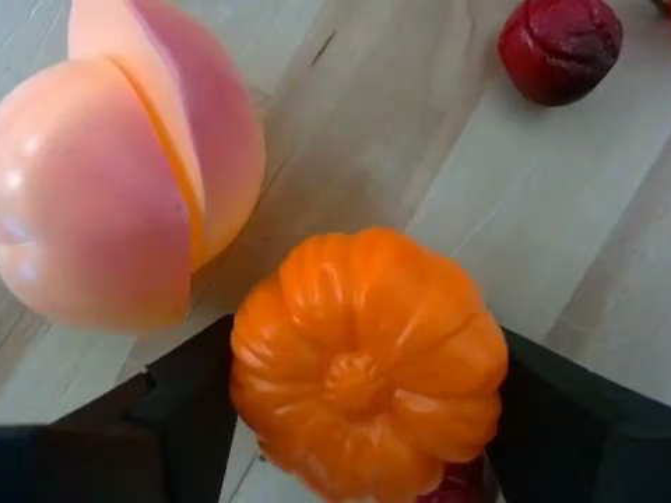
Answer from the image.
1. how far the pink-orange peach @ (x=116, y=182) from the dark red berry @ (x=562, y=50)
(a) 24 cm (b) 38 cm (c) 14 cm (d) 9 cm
(d) 9 cm
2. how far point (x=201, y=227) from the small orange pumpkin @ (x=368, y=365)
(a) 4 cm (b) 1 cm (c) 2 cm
(a) 4 cm
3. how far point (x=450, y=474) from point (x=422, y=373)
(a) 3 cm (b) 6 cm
(a) 3 cm
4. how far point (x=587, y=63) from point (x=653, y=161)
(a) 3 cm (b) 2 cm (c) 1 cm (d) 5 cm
(a) 3 cm
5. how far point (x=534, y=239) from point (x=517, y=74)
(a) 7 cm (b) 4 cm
(b) 4 cm
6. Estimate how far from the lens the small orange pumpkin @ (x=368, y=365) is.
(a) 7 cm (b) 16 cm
(a) 7 cm
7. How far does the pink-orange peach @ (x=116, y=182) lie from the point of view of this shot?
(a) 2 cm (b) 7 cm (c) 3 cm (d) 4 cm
(b) 7 cm
